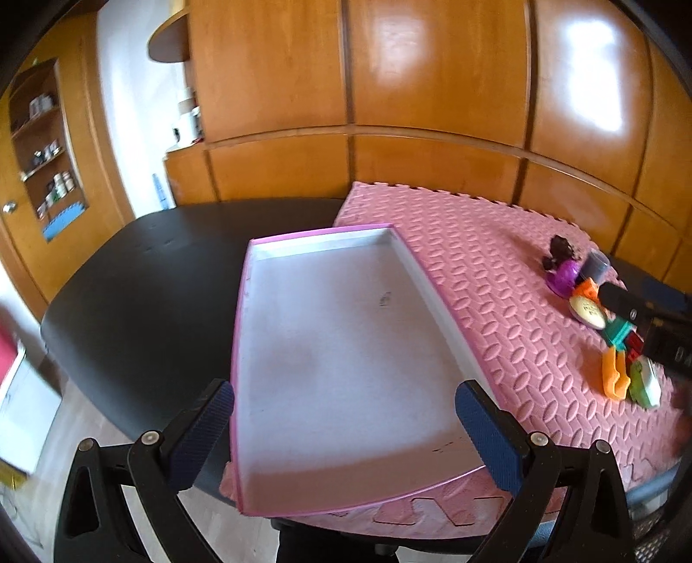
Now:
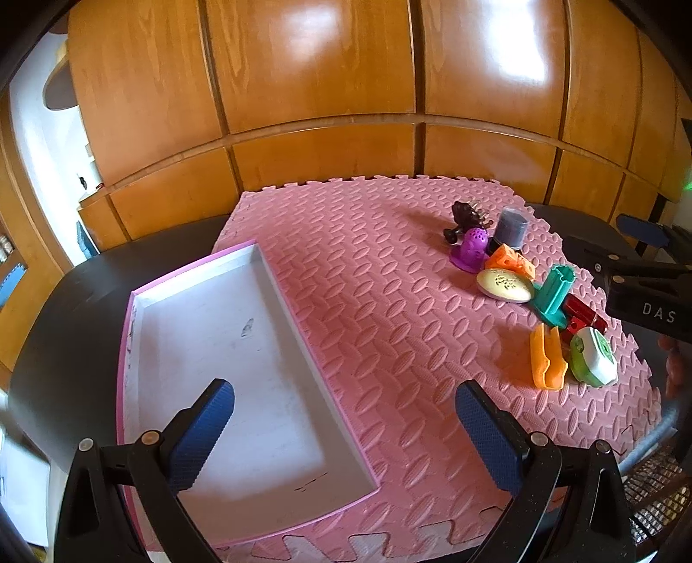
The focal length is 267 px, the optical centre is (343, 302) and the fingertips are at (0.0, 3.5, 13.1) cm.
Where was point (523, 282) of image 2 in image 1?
[601, 312]
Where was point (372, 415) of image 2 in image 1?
[498, 392]
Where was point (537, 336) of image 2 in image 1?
[608, 356]
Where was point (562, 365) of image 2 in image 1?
[626, 380]
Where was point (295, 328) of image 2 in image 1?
[442, 307]
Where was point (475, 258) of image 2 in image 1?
[567, 285]
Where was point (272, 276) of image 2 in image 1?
[413, 258]
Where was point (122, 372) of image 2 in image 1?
[240, 313]
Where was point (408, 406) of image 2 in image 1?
[522, 389]
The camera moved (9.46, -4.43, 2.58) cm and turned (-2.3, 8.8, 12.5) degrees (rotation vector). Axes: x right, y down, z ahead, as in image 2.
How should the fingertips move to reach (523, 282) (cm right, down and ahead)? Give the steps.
Match in image 1: (601, 312)
Lens distortion: too large to triangulate
Depth ~ 24.7 cm
Right of the camera ~ 20.0 cm
Down from the camera ~ -2.2 cm
From the fingertips = (right, down, depth) - fingertips = (20.0, -2.2, 24.7) - (0.0, 3.5, 13.1) = (20.0, -5.7, 11.6) cm
Would the fingertips close on that exact spot? no
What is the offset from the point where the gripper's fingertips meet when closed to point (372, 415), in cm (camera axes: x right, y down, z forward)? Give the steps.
Match in image 1: (498, 392)
Lens distortion: too large to triangulate
Depth ~ 19.4 cm
Right of the camera ~ 2.2 cm
Down from the camera ~ 8.8 cm
From the fingertips = (right, down, depth) - fingertips = (2.2, 8.8, 19.4) - (0.0, 3.5, 13.1) = (2.2, 5.3, 6.3) cm
Would the fingertips close on that exact spot? no
